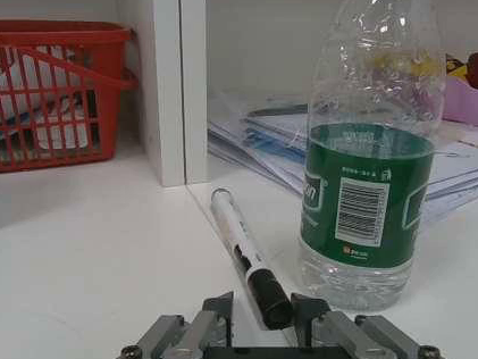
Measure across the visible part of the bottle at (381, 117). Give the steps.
True size ≈ 5.3 cm
Edges: (310, 106), (437, 127)
Apparent size = √((437 - 310)² + (127 - 106)²) = 129 px
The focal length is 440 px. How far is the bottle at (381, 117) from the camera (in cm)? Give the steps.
Distance = focal length · true size / apparent size = 440 · 5.3 / 129 = 18.1 cm
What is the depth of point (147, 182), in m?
0.367
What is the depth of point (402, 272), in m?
0.211
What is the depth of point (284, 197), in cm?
34.6
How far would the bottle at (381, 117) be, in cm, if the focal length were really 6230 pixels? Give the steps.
Distance = focal length · true size / apparent size = 6230 · 5.3 / 129 = 256.0 cm
